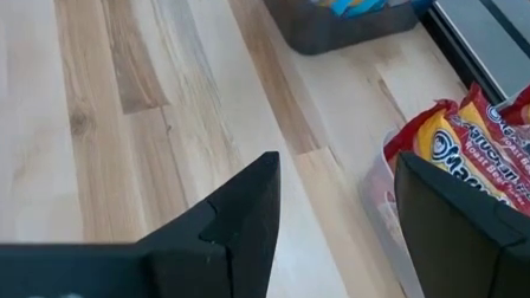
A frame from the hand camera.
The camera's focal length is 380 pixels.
How far is the dark bin @ (333,23) from the end effector fingertips? No need to be exact. Answer: 29 centimeters
